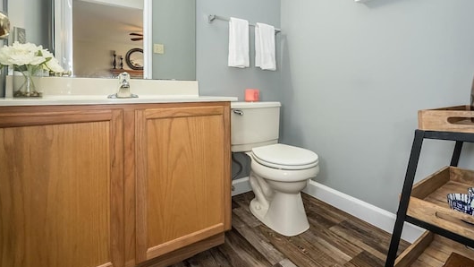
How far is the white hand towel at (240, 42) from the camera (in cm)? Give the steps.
Opposite edges: (239, 18), (238, 68)
Real span ≈ 37.8 cm
Span in the image = √((239 - 238)² + (68 - 18)²) = 50 px
Focal length ≈ 240 px
Depth = focal length · real span / span in the image = 240 · 37.8 / 50 = 181.4 cm
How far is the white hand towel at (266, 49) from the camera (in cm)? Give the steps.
Opposite edges: (264, 23), (265, 70)
Real span ≈ 37.6 cm
Span in the image = √((265 - 264)² + (70 - 23)²) = 47 px
Depth = focal length · real span / span in the image = 240 · 37.6 / 47 = 192.0 cm
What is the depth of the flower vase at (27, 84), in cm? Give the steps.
Opposite edges: (27, 66), (27, 97)
Real span ≈ 14.1 cm
Span in the image = 97 - 66 = 31 px
Depth = focal length · real span / span in the image = 240 · 14.1 / 31 = 109.2 cm
